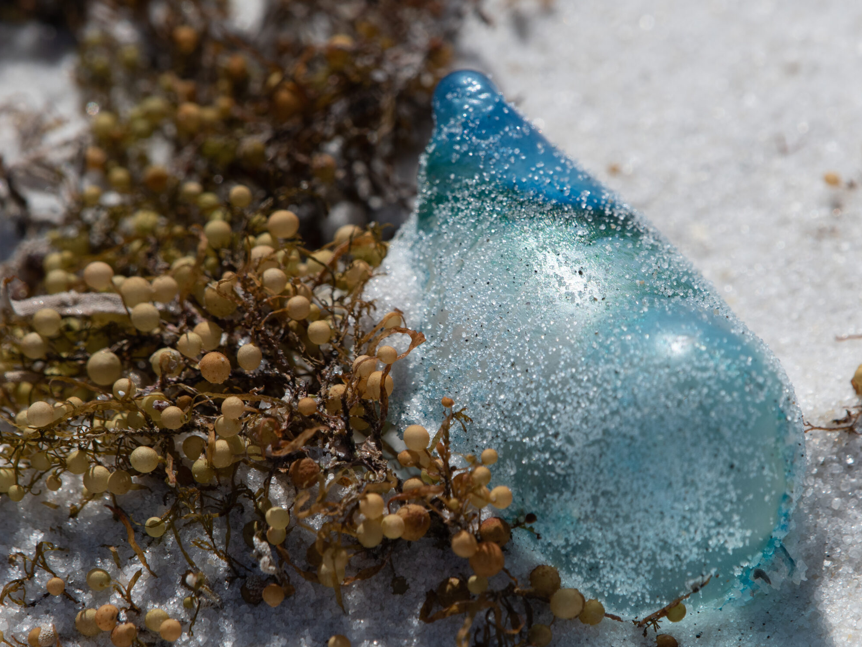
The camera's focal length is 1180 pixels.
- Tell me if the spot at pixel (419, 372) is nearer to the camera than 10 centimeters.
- No.
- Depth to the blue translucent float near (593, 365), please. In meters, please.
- 0.128 meters.
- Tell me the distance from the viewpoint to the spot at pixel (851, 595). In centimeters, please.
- 13.9 centimeters.
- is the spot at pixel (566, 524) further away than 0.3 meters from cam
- No.
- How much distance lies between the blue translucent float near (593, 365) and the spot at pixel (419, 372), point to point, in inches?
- 0.9 inches.
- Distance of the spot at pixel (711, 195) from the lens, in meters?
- 0.176 meters.
